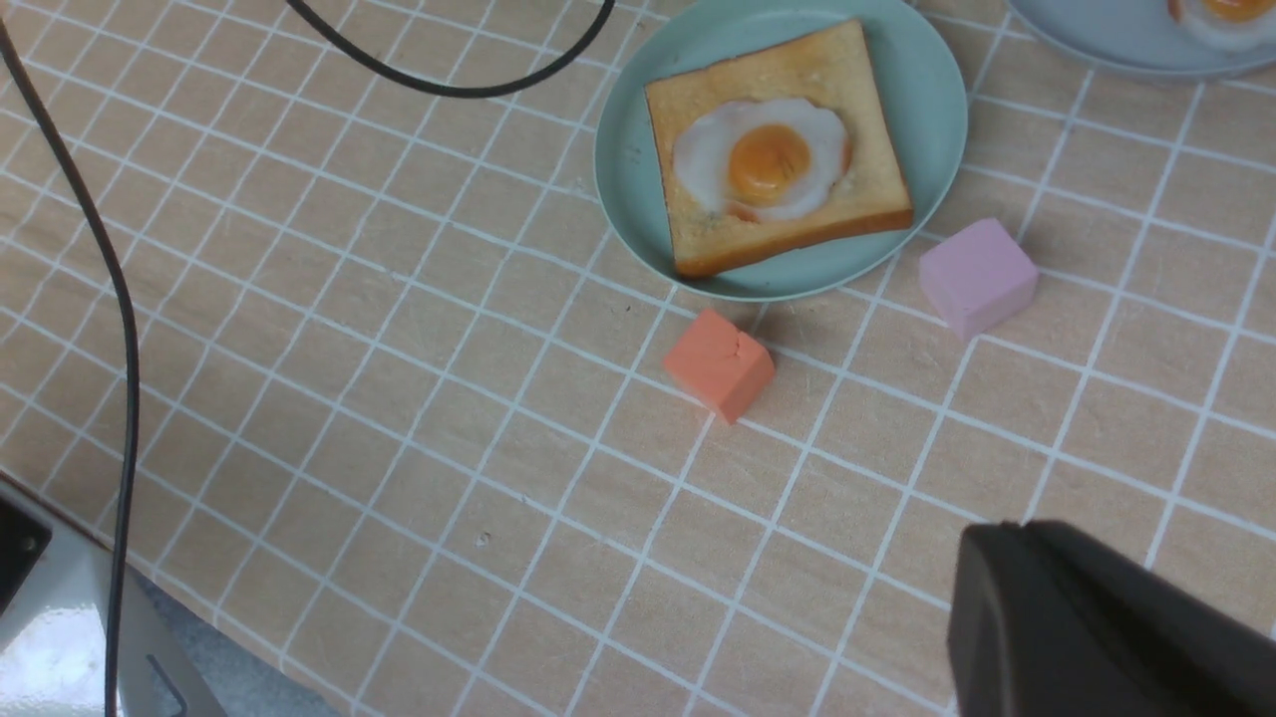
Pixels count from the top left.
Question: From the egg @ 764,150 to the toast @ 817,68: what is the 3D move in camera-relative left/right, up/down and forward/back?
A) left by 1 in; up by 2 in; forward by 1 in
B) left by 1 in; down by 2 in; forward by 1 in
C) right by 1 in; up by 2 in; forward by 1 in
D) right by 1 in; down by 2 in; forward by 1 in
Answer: C

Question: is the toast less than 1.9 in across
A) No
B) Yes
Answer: A

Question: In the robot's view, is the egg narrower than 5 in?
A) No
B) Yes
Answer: B

